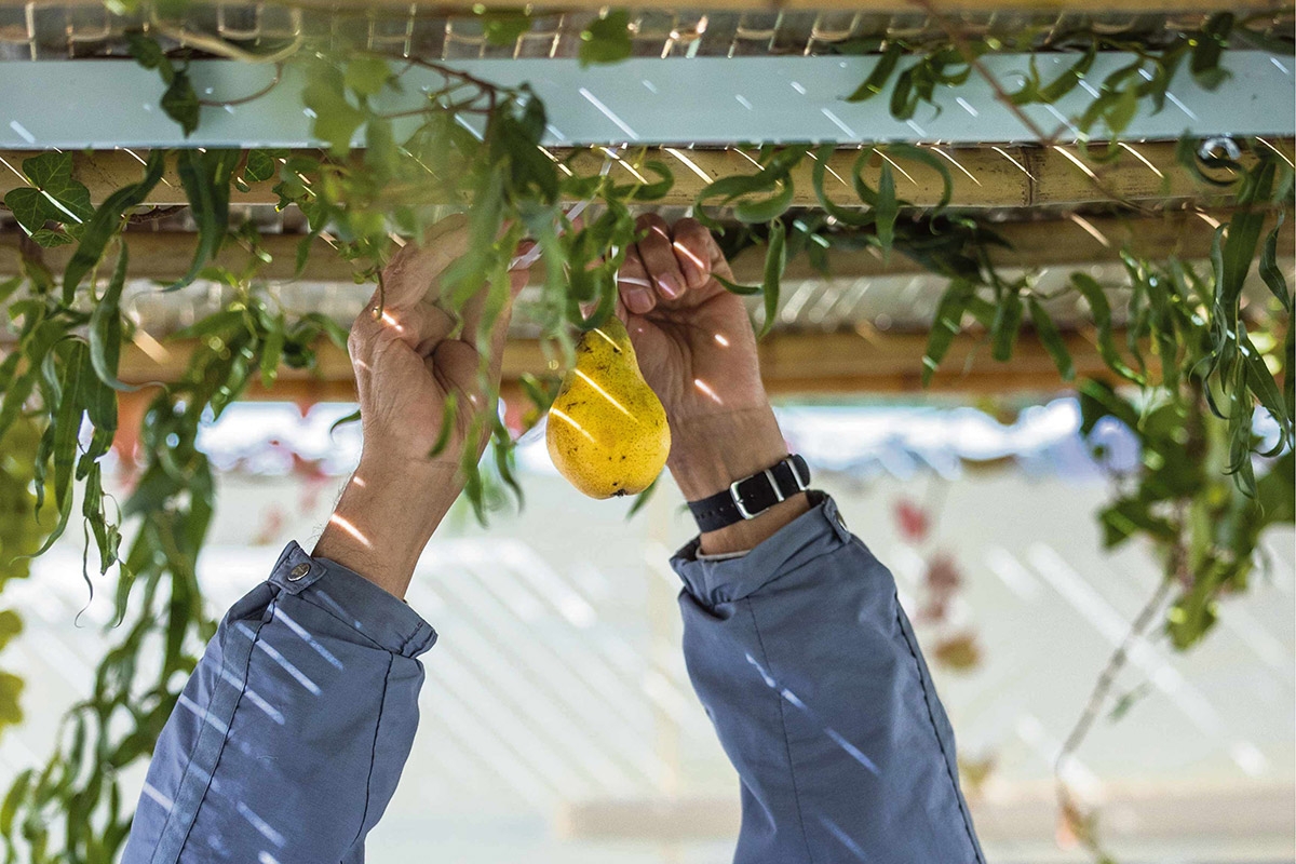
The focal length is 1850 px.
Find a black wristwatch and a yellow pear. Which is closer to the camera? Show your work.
Black wristwatch: at (752, 495), depth ≈ 109.5 cm
Yellow pear: at (608, 419), depth ≈ 96.6 cm
Comparison: 96.6 < 109.5
Closer to the camera: yellow pear
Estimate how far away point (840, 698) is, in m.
1.081
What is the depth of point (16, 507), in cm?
122.7
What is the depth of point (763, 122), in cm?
83.3
